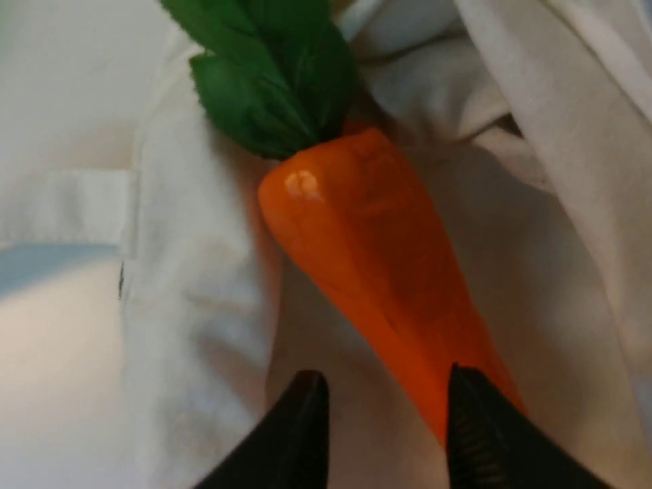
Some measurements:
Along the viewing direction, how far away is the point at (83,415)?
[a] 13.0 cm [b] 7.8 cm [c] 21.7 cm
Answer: c
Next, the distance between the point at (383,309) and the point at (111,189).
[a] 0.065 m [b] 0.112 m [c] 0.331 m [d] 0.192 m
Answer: b
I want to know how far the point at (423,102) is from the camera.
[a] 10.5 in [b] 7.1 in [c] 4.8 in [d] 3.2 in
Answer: b
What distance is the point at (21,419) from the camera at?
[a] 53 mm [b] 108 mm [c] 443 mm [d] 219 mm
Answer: d
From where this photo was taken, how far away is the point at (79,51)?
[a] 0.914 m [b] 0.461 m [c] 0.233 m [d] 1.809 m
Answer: c
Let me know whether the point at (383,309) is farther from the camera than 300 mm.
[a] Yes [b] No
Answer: b
